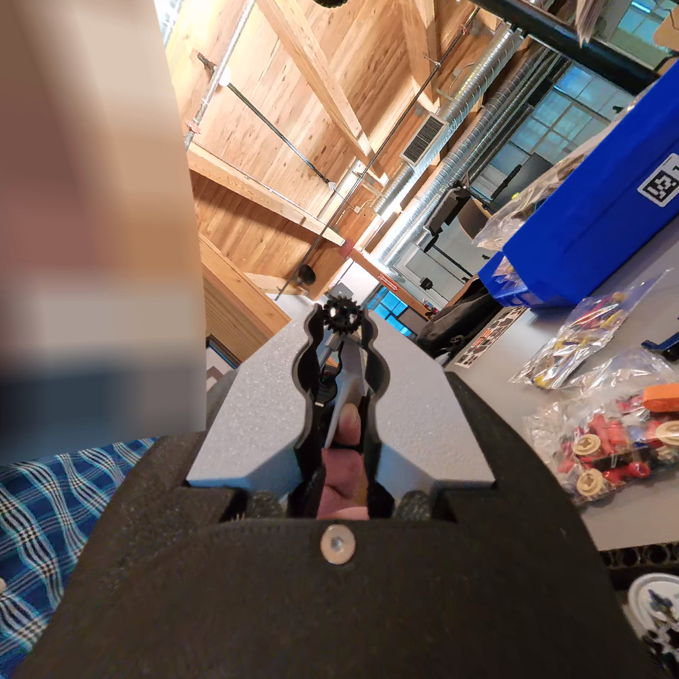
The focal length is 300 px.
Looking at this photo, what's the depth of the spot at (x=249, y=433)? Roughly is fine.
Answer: About 7 cm.
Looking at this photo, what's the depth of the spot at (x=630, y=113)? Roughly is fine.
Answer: About 28 cm.
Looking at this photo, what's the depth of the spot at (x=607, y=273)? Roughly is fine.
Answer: About 31 cm.
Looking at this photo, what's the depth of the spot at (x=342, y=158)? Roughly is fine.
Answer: About 439 cm.
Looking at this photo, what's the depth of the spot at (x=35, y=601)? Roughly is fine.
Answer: About 14 cm.
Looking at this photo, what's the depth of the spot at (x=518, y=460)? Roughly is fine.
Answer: About 7 cm.
